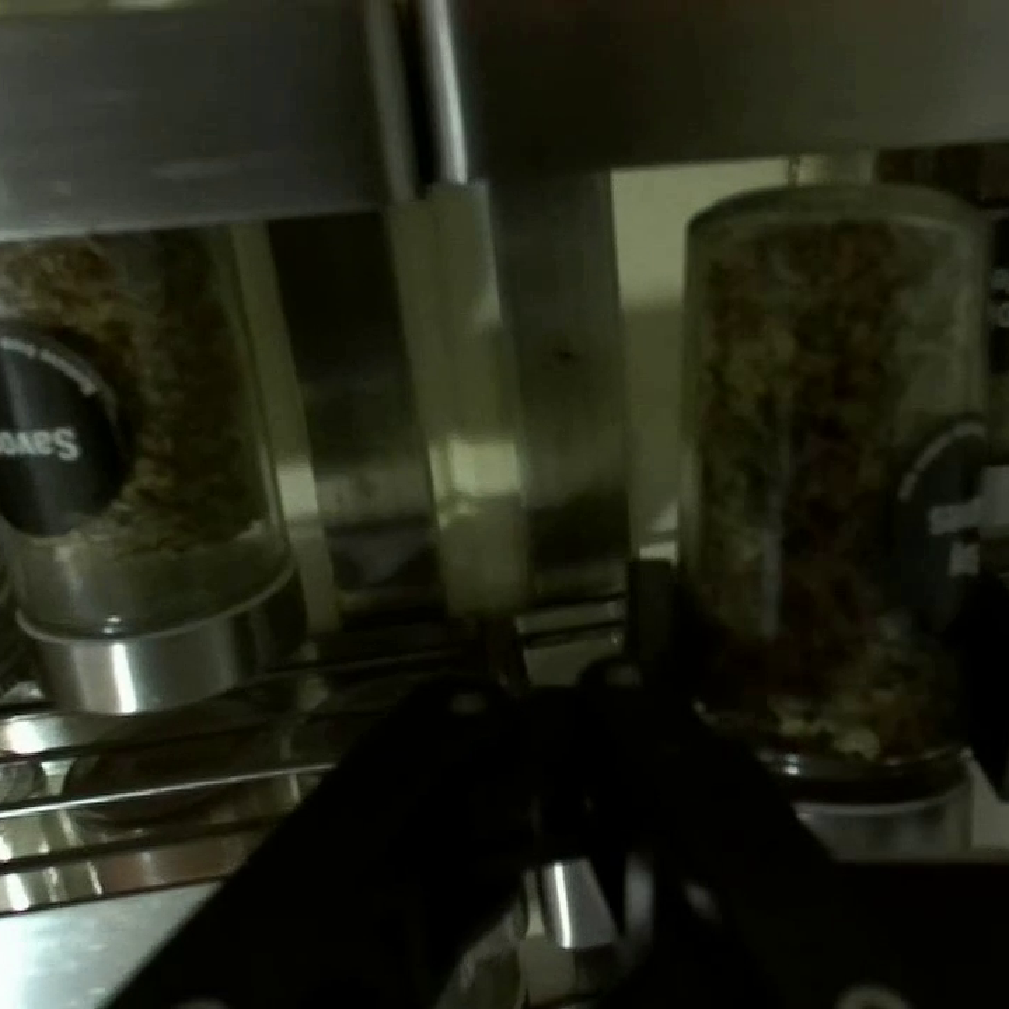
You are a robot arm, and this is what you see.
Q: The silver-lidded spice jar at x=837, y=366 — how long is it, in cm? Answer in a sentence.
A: The object referred to as the silver-lidded spice jar at x=837, y=366 is roughly 8.2 cm long.
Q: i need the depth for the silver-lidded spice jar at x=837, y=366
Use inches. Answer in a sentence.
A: The camera sees the silver-lidded spice jar at x=837, y=366 at a depth of 5.5 in.
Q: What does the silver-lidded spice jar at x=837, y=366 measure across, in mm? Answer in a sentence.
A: The true width of the silver-lidded spice jar at x=837, y=366 is 41 mm.
